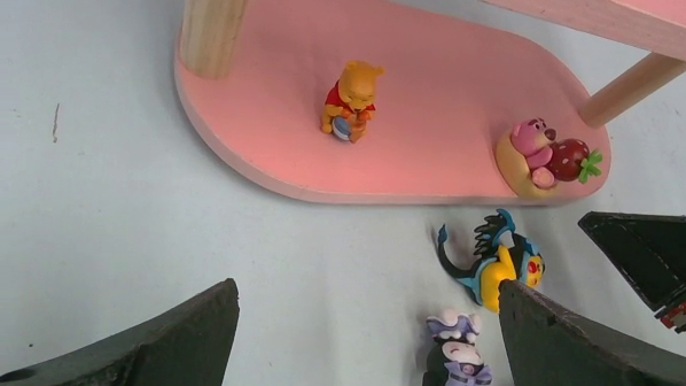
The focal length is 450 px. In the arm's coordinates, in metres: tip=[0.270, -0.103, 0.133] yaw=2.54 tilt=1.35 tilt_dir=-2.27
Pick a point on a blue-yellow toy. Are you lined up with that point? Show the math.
Blue-yellow toy: pixel (498, 263)
Where the gripper would land if it went straight down: (273, 358)
Gap right in the image ≈ 0.142 m
Gap up in the image ≈ 0.070 m
Image right, in the arm's axes = (cos(yaw), sin(yaw)) = (cos(2.54), sin(2.54)) = (-0.824, 0.566)
Image up, in the arm's axes = (-sin(yaw), cos(yaw)) = (-0.566, -0.824)
Move = gap right × image right + gap up × image up = 0.142 × (-0.824, 0.566) + 0.070 × (-0.566, -0.824) = (-0.157, 0.023) m
New position = tip + move = (0.270, -0.103) + (-0.157, 0.023) = (0.113, -0.080) m
Distance to move = √((-0.157)² + 0.023²) = 0.159 m
Lined up (within 0.02 m)? 0.159 ≥ 0.02, so no
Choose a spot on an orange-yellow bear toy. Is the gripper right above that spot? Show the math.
Orange-yellow bear toy: pixel (350, 99)
Where the gripper would land if it went straight down: (273, 358)
Gap right in the image ≈ 0.018 m
Gap up in the image ≈ 0.141 m
Image right, in the arm's axes = (cos(yaw), sin(yaw)) = (cos(2.54), sin(2.54)) = (-0.824, 0.566)
Image up, in the arm's axes = (-sin(yaw), cos(yaw)) = (-0.566, -0.824)
Move = gap right × image right + gap up × image up = 0.018 × (-0.824, 0.566) + 0.141 × (-0.566, -0.824) = (-0.095, -0.106) m
New position = tip + move = (0.270, -0.103) + (-0.095, -0.106) = (0.175, -0.209) m
Distance to move = √((-0.095)² + (-0.106)²) = 0.142 m
Lined up (within 0.02 m)? 0.142 ≥ 0.02, so no
